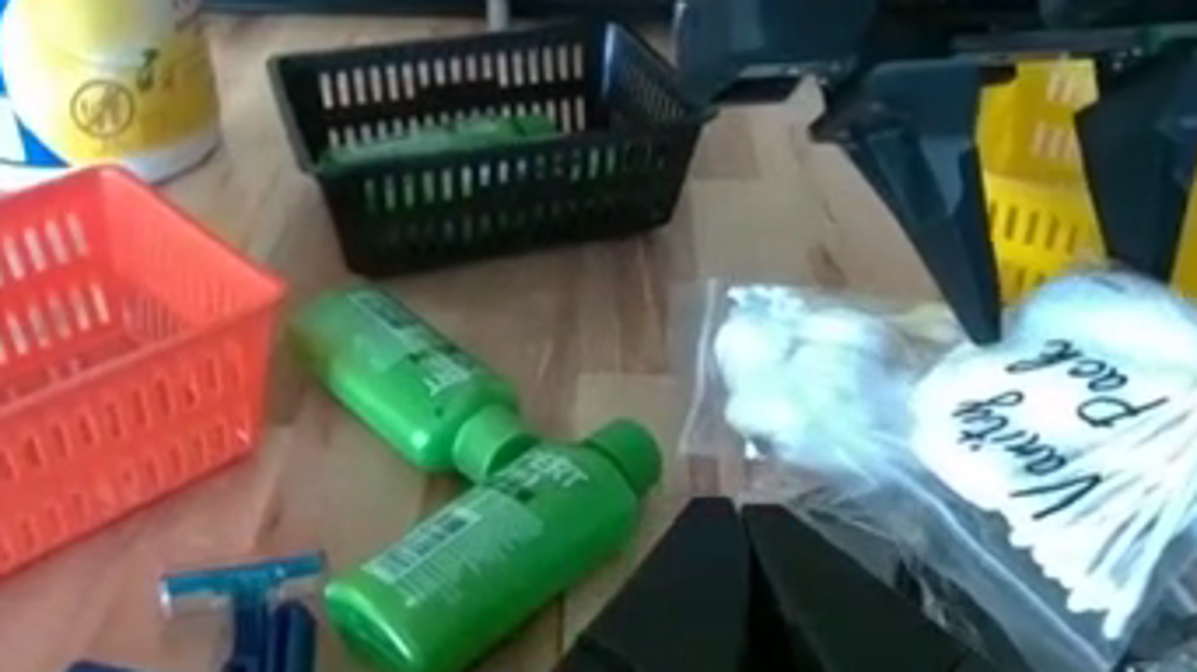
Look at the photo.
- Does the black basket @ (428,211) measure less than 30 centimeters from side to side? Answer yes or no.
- yes
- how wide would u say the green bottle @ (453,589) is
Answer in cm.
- Best guess: 3.5 centimeters.
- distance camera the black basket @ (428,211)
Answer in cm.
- Close to 42.2 centimeters.
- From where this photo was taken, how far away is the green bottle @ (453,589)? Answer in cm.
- Around 27.6 centimeters.
